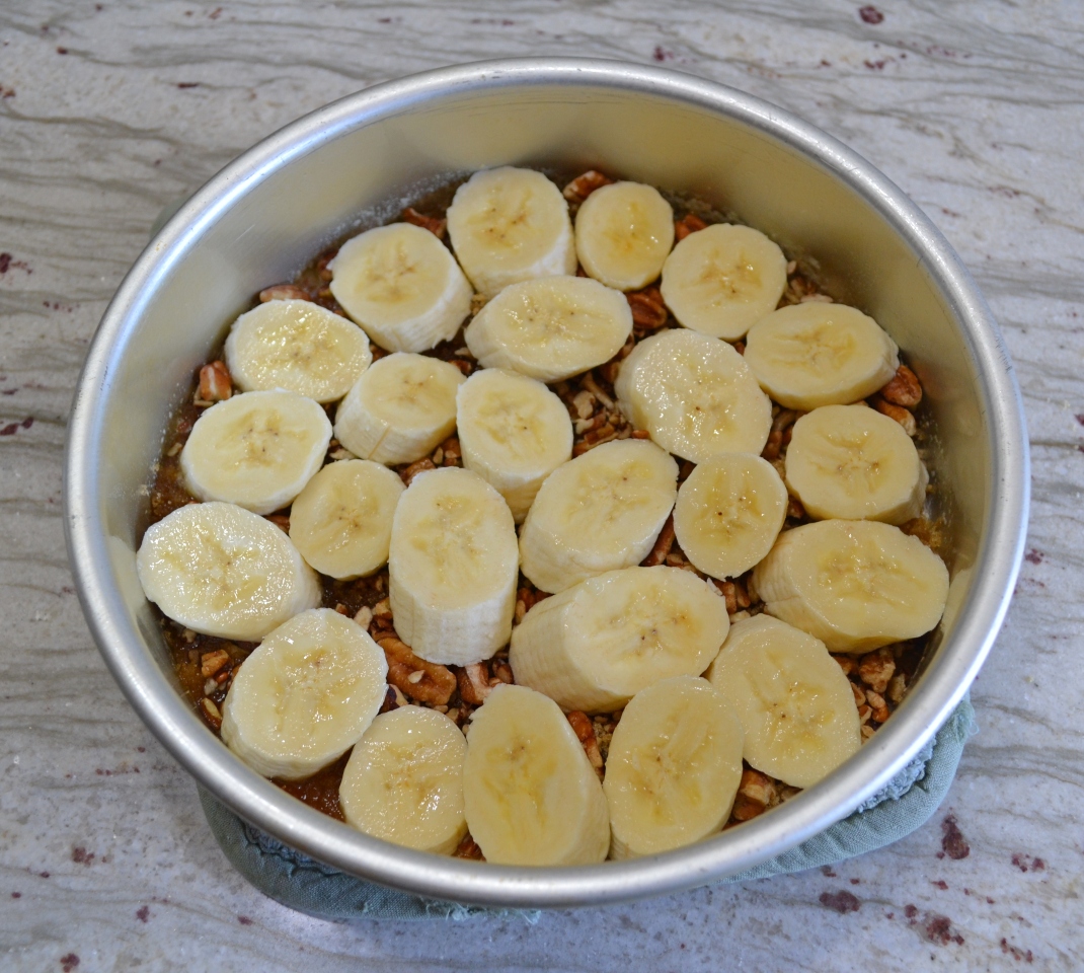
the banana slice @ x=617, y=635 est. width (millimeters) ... 27
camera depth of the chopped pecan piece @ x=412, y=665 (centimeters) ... 34.1
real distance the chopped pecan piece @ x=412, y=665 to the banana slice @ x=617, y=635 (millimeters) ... 47
